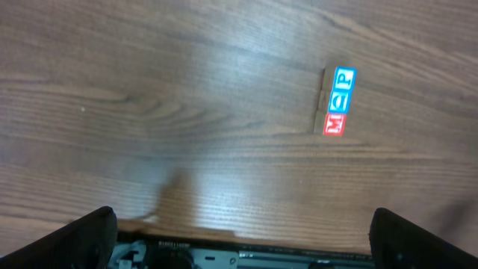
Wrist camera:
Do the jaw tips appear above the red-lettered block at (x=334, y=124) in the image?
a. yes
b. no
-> b
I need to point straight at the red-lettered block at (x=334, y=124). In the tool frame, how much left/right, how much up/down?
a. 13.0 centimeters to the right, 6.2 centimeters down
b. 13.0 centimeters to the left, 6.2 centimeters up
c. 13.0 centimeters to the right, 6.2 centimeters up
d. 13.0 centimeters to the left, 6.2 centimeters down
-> a
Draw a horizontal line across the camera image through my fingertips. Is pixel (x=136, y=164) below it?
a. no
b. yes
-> a
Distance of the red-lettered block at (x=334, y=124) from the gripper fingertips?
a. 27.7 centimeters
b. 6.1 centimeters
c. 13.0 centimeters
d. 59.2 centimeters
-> a
